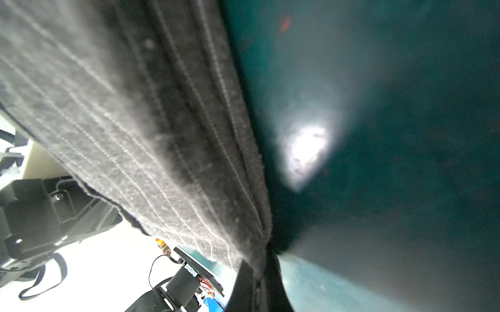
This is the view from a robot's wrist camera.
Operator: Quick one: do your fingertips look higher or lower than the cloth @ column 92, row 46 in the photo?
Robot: Lower
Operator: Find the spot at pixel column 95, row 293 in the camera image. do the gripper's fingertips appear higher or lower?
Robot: Higher
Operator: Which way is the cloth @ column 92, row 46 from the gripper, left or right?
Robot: Left
